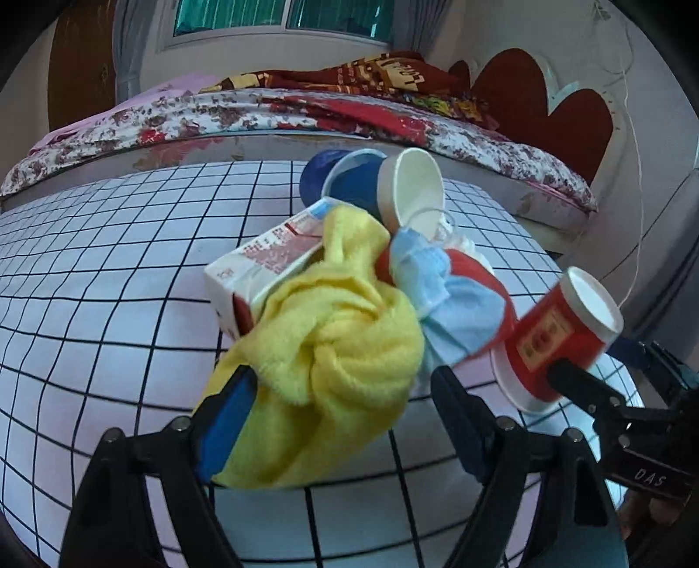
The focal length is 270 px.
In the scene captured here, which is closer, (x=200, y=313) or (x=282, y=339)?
(x=282, y=339)

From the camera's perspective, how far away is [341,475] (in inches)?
4.14

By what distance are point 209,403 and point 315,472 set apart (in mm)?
57

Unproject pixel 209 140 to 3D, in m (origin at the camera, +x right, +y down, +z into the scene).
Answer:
(-0.226, -0.267, 0.356)

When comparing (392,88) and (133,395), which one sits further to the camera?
(392,88)

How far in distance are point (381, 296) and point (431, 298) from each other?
0.026 meters

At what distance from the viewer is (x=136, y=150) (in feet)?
1.045

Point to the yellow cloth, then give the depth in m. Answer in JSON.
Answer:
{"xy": [337, 350], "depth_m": 0.098}

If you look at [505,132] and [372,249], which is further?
[505,132]

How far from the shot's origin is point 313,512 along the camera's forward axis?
90 mm

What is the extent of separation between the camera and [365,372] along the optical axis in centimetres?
9.7

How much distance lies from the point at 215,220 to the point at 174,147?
10.89 inches

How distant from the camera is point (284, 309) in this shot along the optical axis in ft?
0.316

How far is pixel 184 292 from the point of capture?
0.166 m

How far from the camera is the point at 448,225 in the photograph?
0.191 meters

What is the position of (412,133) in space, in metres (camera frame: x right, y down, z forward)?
(0.131, -0.305, 0.418)

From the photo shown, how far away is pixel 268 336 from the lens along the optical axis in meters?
0.090

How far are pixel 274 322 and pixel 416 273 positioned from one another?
6.5cm
